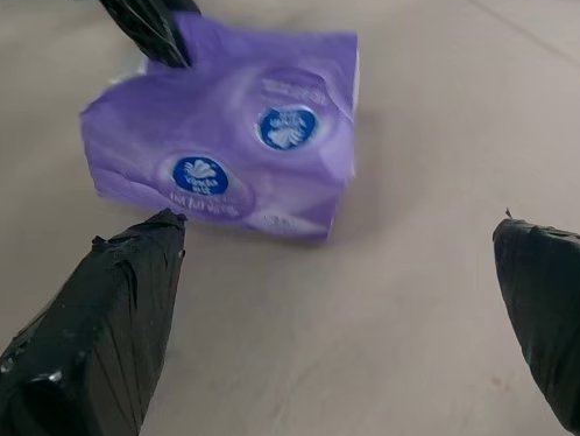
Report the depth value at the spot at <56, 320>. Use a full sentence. The spot at <56, 320> has a depth from the camera of 0.06 meters.
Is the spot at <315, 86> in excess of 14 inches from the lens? No
